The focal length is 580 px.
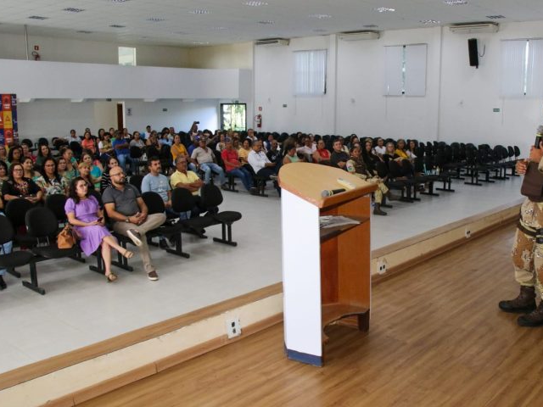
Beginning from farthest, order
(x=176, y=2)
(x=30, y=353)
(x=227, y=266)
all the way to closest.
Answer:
(x=176, y=2), (x=227, y=266), (x=30, y=353)

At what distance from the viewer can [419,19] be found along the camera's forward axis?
576 inches

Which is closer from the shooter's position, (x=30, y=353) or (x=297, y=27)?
(x=30, y=353)

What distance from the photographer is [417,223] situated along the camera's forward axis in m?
8.35

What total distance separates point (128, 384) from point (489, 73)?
14469 millimetres

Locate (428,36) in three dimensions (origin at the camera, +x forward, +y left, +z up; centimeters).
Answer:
(1642, -452, 481)

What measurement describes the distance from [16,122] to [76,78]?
2.14 m

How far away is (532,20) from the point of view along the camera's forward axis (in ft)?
47.6

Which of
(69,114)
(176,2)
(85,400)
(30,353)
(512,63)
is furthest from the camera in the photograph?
(69,114)

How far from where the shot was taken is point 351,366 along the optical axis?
382cm

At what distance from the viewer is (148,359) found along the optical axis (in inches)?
148

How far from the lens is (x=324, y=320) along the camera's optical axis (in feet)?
13.2

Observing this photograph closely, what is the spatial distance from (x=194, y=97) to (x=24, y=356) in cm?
1697

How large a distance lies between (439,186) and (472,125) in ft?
14.9

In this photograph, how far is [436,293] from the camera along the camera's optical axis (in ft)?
17.2

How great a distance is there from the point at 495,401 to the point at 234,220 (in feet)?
14.1

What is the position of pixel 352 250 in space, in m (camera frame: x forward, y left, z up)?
(4.38, -0.62, -0.36)

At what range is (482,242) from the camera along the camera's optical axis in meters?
7.16

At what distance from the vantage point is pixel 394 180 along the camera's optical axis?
10058 mm

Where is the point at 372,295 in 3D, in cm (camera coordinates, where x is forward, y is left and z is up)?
(522, -92, -84)

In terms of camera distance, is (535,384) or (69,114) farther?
(69,114)

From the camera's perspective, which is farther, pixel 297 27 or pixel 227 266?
pixel 297 27

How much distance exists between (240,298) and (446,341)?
5.20 feet
